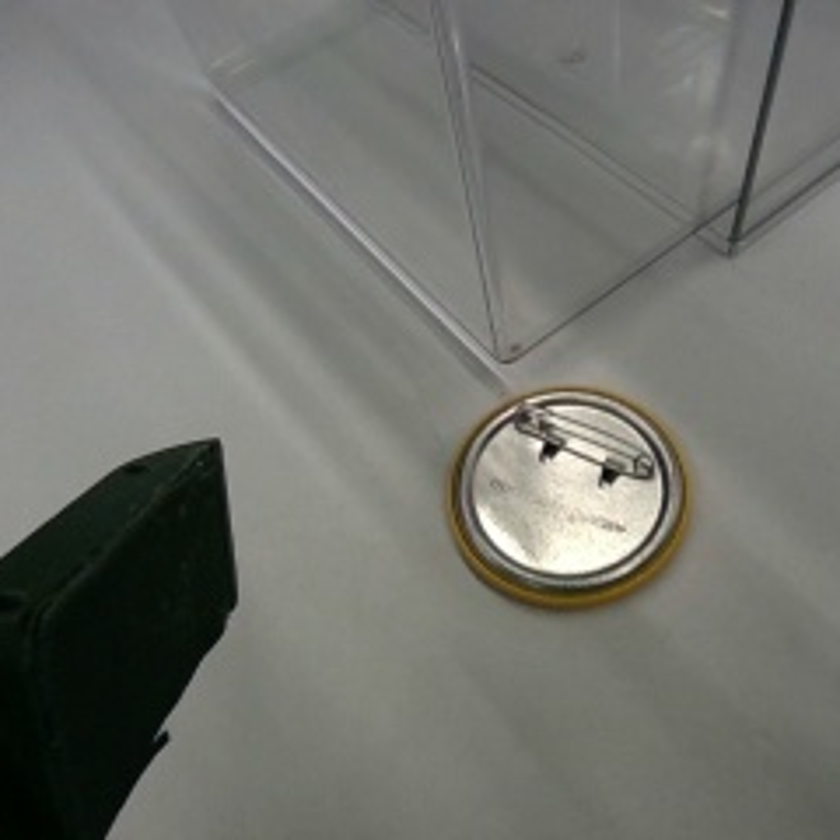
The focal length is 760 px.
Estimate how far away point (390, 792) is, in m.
0.120
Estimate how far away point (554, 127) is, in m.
0.197
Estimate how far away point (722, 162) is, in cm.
18.4
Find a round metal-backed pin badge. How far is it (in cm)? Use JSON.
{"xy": [568, 498], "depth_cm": 14.0}
